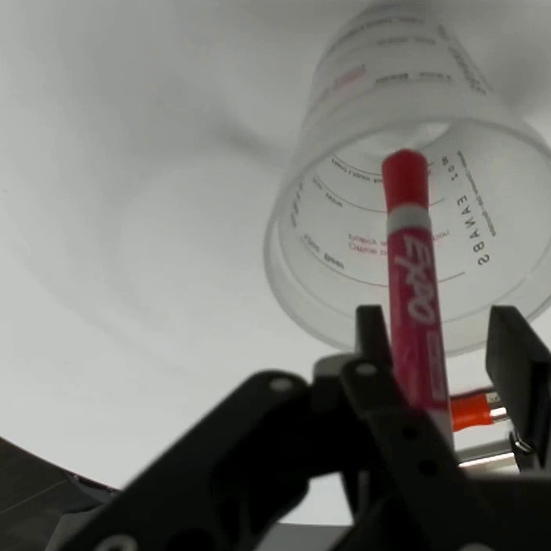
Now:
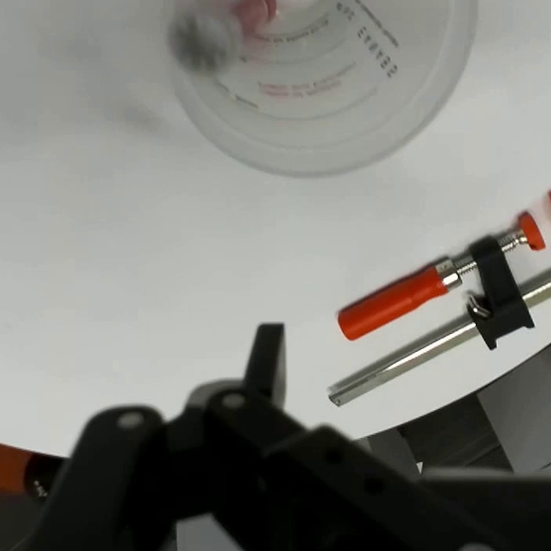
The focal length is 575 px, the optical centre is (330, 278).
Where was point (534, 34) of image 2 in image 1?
out of view
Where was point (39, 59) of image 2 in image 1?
[153, 146]
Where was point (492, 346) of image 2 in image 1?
hidden
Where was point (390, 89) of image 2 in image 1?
[477, 280]
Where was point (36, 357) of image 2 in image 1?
[84, 388]
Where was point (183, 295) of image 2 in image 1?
[233, 365]
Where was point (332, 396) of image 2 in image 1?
hidden
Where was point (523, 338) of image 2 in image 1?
out of view
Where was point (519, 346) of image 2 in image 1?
out of view
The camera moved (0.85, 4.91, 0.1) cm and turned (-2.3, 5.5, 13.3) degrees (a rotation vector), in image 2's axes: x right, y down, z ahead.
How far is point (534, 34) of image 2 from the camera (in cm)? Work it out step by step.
Same point in image 1: out of view, so can't triangulate
Depth ≈ 30.7 cm
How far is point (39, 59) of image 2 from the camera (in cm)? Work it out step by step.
Same point in image 1: (153, 146)
Lens distortion: small
Without the rotation = (153, 146) rotated by (2.3, -5.5, -13.3) degrees = (59, 169)
Disparity in y = 169 - 59 = 110 px
Pixels from centre = 169 - 278 = -109 px
Depth = (focal length * move down - pixels from centre * move ahead) / disparity = (575 * 4.91 - (-109) * 0.1) / 110 = (2823.25 - (-10.9)) / 110 = 2834.15 / 110 = 25.8 cm
